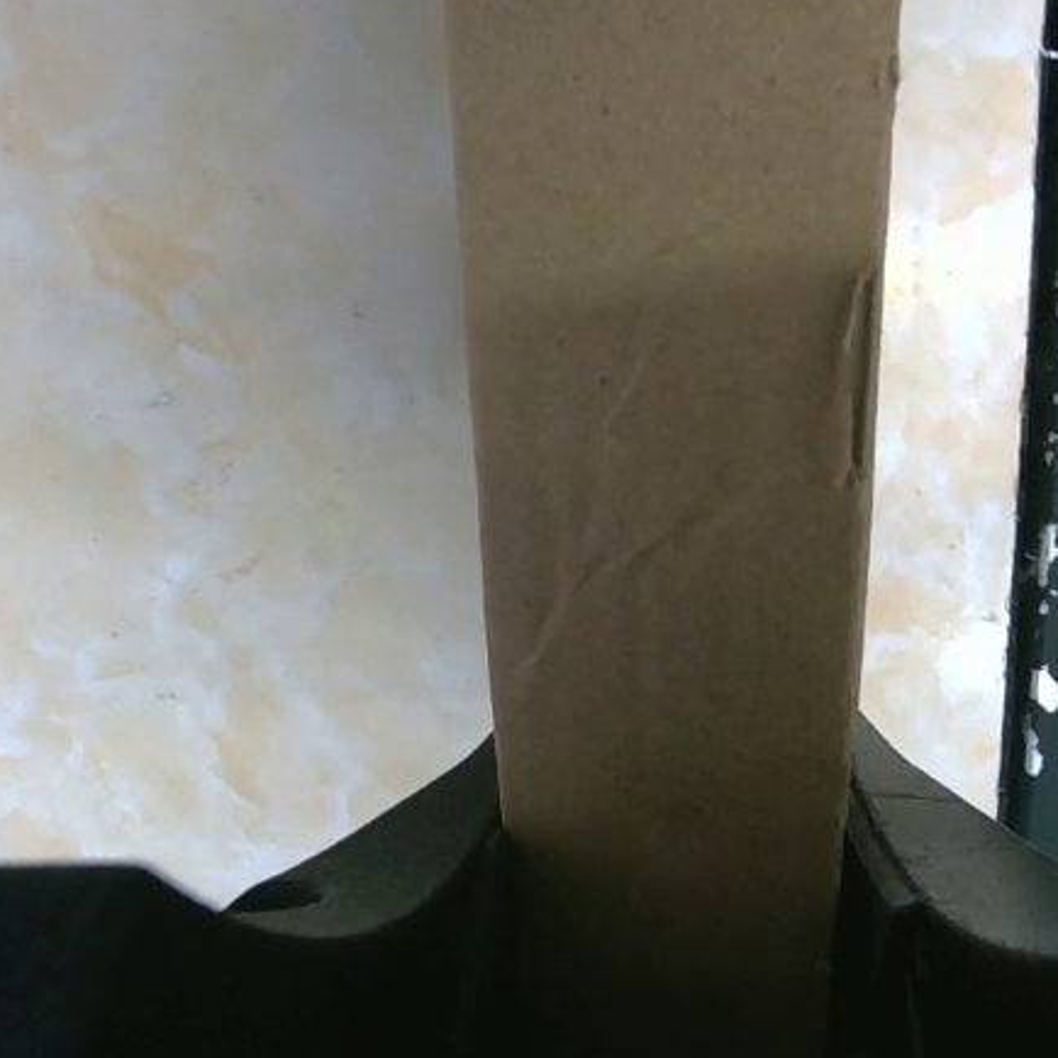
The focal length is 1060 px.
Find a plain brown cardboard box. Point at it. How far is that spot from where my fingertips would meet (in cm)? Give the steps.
Where the fingertips would meet: pixel (687, 697), depth ~ 14.9 cm
Plain brown cardboard box: pixel (674, 103), depth ~ 6.9 cm
Ahead = object depth - fingertip depth = 6.9 - 14.9 = -8.0 cm
Right of the fingertips ~ -0.1 cm
Down from the fingertips ~ -4.9 cm
Distance = sqrt(ahead**2 + right**2 + down**2) = sqrt((-8.0)**2 + (-0.1)**2 + (-4.9)**2) = 9.4 cm
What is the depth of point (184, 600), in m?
0.232
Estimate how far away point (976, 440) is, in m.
0.219
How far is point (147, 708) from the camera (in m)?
0.241
